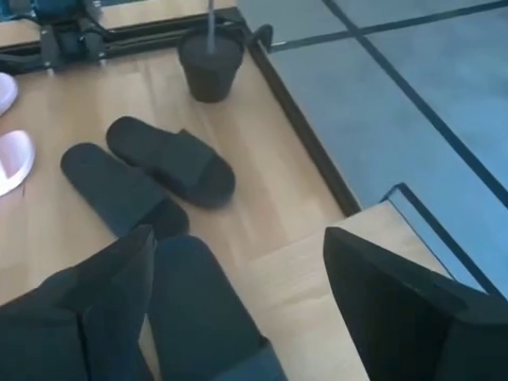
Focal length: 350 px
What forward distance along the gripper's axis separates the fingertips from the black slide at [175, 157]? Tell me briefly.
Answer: Roughly 41.9 cm ahead of the tips.
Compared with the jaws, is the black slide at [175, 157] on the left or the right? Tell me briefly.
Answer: Confirmed: left.
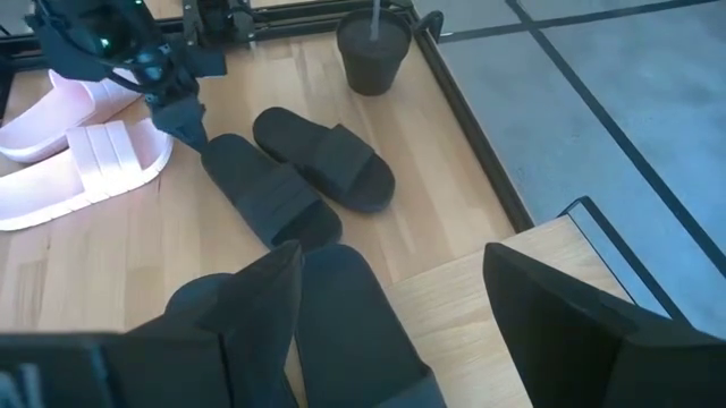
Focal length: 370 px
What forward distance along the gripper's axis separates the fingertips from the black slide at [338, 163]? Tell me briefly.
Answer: Roughly 39.9 cm ahead of the tips.
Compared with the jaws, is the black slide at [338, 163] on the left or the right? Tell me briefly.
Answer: Confirmed: left.
